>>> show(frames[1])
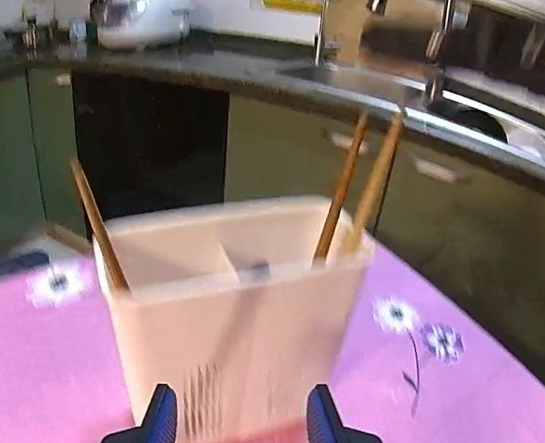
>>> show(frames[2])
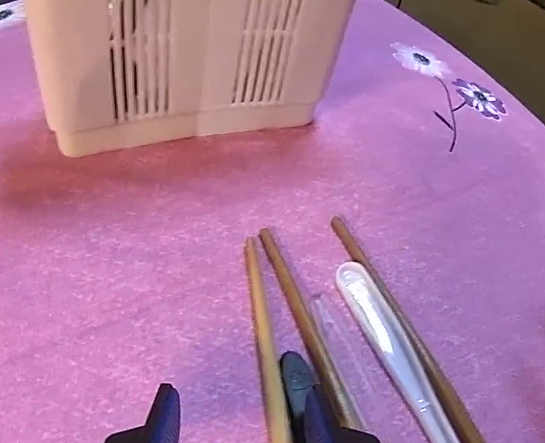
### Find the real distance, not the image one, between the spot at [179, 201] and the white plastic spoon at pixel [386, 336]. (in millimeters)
Around 100 mm, point to point.

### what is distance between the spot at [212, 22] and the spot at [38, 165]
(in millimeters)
Just about 102 mm.

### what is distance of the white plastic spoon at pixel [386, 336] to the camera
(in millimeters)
The camera is 154 mm from the white plastic spoon at pixel [386, 336].

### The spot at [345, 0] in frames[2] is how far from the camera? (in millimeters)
I'd estimate 171 mm.

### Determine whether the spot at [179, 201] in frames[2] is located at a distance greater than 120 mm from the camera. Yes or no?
yes

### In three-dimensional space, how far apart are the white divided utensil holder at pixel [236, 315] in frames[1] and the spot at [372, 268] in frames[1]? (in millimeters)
About 320 mm.

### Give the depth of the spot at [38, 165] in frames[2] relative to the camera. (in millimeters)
181 mm, roughly.

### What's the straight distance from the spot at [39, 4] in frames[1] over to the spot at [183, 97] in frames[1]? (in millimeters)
I'd say 1375 mm.

